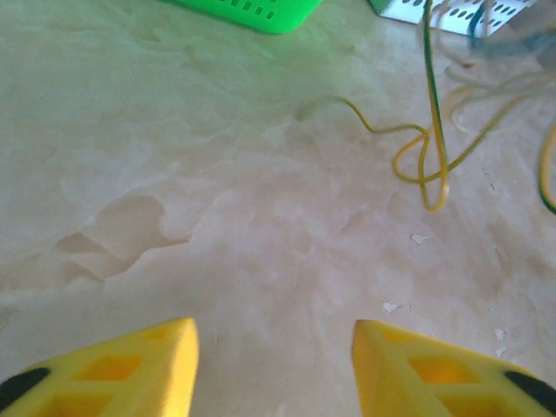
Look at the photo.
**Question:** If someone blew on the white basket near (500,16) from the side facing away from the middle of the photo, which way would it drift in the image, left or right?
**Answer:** Left

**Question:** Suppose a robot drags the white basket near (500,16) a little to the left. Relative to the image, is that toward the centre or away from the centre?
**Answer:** Toward the centre

